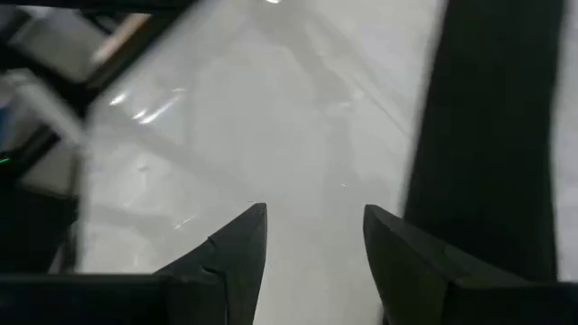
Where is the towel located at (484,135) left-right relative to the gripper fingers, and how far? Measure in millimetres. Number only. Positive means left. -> -91
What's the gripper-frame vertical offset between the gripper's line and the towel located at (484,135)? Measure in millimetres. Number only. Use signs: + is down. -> -16
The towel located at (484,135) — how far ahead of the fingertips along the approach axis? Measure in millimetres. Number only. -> 52
